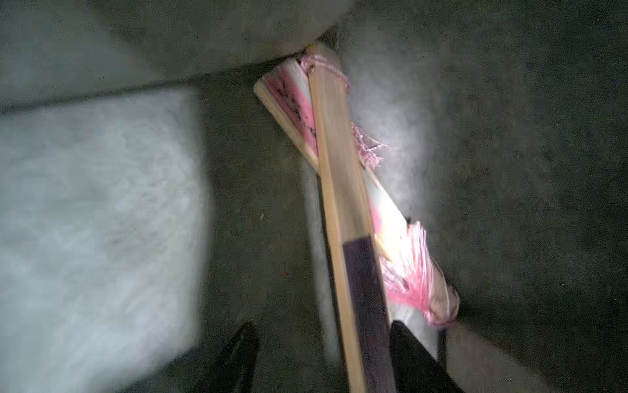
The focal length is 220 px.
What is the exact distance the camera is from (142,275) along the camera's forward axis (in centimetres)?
7.4

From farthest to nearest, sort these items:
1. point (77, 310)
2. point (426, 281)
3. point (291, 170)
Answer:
point (426, 281) > point (291, 170) > point (77, 310)

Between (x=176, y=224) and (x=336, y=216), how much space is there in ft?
0.216

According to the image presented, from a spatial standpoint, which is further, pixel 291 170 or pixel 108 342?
pixel 291 170

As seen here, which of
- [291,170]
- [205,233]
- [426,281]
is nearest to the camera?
[205,233]

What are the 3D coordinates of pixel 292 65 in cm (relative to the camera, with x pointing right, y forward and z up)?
(-1.2, 11.5, 6.7)

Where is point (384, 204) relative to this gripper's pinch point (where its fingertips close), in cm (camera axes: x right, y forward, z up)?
(4.3, 4.5, 4.9)

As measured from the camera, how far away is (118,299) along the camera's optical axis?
0.228ft

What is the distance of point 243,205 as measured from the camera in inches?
4.02

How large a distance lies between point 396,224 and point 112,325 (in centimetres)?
14.1

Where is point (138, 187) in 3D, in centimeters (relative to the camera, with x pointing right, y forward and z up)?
(-6.3, 7.8, 0.5)

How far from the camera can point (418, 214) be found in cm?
15.1

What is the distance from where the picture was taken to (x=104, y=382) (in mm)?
64

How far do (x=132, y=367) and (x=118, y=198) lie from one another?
0.165 ft

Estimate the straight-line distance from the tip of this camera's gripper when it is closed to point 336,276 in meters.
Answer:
0.022

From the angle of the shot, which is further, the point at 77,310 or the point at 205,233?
the point at 205,233

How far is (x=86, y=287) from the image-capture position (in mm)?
65

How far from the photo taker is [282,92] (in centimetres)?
11.0

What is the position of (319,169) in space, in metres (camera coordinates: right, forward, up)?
(0.002, 0.111, 0.015)

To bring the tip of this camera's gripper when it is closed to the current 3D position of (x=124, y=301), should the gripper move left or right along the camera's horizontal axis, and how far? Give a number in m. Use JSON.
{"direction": "left", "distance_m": 0.062}

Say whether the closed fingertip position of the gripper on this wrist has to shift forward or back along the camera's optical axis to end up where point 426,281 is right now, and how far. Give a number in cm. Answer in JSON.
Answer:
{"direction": "forward", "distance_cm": 5.3}

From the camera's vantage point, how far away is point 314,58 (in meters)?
0.117

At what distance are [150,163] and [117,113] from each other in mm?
19

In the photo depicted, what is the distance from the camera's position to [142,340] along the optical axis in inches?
2.81

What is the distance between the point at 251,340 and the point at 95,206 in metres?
0.068

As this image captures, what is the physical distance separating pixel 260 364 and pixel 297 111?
0.111 metres

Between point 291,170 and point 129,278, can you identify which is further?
point 291,170
